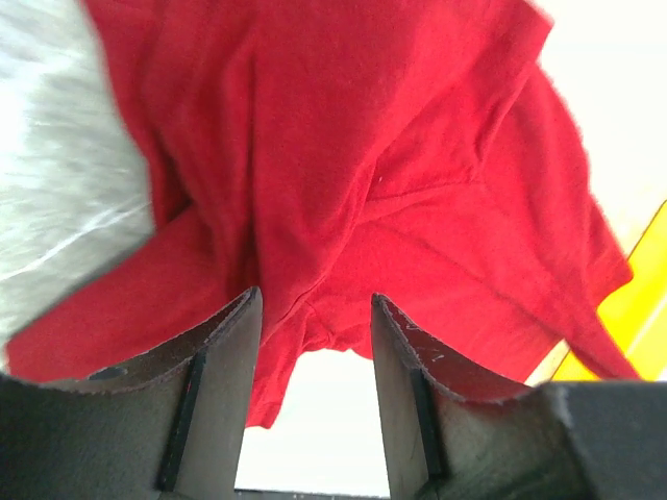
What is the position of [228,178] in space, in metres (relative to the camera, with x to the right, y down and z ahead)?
(-0.050, -0.036, 0.198)

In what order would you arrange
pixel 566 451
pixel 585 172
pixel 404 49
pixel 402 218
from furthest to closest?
pixel 585 172 → pixel 402 218 → pixel 404 49 → pixel 566 451

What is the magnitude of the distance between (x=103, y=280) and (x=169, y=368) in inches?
5.98

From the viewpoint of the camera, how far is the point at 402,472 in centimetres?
8.6

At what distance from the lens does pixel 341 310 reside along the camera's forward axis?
0.31m

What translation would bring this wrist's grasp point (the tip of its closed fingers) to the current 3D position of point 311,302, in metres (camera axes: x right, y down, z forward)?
(-0.009, 0.018, 0.139)

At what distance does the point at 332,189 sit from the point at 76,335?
0.503 ft

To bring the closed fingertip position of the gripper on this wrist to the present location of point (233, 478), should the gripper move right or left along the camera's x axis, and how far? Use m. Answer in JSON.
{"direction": "left", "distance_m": 0.021}

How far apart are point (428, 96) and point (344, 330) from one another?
0.18 m

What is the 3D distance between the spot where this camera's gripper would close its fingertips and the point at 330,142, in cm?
9.4

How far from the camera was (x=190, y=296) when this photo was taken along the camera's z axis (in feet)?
0.74

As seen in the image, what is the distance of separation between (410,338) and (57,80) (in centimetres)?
17.4

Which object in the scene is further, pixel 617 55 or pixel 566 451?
pixel 617 55

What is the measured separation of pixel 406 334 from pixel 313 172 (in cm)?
12.9

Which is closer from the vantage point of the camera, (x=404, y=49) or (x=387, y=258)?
(x=404, y=49)

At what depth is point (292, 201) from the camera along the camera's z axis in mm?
210

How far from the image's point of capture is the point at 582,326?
46.0 cm

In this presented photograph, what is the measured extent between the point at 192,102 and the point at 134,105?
0.96 inches

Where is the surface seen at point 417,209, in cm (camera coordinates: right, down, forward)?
(6.3, -3.1, 30.1)

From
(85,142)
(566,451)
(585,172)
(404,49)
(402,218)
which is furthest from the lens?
(585,172)

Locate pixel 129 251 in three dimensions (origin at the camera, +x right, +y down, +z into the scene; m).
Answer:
(-0.107, -0.001, 0.214)

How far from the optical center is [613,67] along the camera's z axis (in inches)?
13.08

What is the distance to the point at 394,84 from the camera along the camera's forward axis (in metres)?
0.21

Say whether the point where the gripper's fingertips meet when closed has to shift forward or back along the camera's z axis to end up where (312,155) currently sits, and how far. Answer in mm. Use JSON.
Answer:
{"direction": "forward", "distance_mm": 59}

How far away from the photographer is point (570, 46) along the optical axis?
0.30m

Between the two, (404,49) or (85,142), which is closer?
(85,142)

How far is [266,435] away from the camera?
0.35 m
